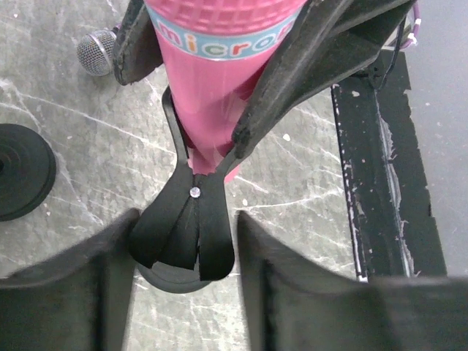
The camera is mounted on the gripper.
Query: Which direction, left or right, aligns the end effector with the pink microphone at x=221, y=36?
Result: To reach the pink microphone at x=221, y=36, the hand has to go right.
